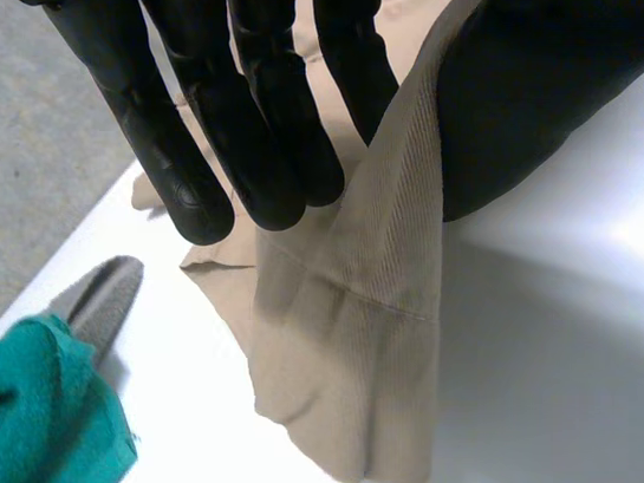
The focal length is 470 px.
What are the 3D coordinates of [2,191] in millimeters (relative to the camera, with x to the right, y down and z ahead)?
(-418, -65, 606)

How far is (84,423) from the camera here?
10.45 inches

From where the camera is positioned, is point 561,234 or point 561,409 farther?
point 561,234

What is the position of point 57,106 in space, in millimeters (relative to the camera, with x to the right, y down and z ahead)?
(-353, -180, 614)

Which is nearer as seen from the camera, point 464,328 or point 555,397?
point 555,397

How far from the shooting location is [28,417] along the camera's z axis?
247 millimetres

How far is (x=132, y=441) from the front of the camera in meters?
0.245

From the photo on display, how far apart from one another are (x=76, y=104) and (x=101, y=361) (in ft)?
1.466

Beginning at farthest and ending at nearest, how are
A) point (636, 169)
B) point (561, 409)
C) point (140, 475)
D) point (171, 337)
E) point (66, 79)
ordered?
point (66, 79) > point (171, 337) > point (140, 475) > point (636, 169) > point (561, 409)

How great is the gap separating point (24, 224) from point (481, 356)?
2.160ft

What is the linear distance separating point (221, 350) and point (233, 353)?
0.011 metres

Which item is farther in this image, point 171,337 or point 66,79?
point 66,79

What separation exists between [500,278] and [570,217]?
34 mm

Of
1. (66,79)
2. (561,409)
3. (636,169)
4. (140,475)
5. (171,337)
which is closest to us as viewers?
(561,409)

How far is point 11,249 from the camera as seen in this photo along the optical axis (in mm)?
626

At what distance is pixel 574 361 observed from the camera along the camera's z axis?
139mm

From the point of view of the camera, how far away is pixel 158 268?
1.168 ft

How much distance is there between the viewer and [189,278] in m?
0.311

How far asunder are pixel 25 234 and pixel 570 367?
27.06 inches

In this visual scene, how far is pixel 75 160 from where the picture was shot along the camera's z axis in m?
0.641

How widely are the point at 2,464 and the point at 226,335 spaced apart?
0.425 feet

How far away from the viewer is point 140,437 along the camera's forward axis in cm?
24.4

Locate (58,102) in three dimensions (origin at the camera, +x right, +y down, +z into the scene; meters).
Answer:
(-0.351, -0.186, 0.614)
